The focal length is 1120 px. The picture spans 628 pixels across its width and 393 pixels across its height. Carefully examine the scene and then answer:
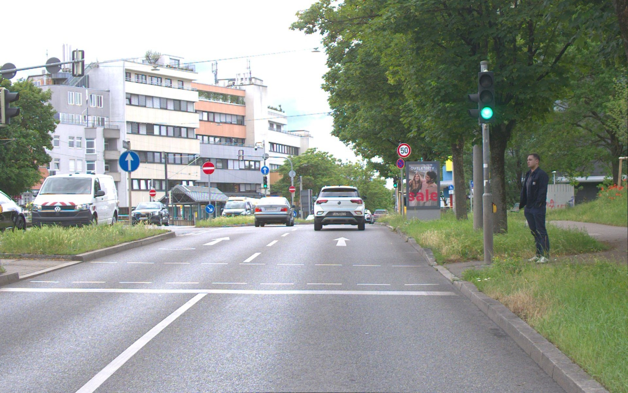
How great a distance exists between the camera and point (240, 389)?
8.17m

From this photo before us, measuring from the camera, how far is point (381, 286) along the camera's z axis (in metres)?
16.1

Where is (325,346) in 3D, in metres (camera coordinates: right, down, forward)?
(0.12, 1.37, 10.09)

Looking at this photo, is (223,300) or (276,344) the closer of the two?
(276,344)

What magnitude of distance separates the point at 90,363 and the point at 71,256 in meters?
12.0

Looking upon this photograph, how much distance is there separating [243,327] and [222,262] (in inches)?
379

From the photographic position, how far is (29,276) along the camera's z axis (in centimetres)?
1709

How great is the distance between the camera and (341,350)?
9.90 m

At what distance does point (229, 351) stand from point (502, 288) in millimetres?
5204

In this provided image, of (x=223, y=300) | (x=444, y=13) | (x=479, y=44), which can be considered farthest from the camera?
(x=479, y=44)

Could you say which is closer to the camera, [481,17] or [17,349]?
[17,349]

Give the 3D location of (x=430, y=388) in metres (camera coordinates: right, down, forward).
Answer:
(0.86, 1.40, 8.09)

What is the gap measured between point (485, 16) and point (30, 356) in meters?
19.0

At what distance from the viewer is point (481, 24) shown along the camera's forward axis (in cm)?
2281

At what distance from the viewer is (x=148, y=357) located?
9.50 metres

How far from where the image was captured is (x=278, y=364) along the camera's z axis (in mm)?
9144

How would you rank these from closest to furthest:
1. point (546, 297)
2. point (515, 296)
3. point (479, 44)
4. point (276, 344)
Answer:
point (276, 344) → point (546, 297) → point (515, 296) → point (479, 44)

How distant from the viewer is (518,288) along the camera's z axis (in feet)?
45.1

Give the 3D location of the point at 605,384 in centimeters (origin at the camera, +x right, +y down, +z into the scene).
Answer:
(197, 128, 753)

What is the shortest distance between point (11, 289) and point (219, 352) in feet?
21.7

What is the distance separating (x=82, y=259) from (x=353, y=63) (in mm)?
14731

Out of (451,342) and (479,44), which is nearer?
(451,342)

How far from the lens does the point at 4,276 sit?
16108 mm
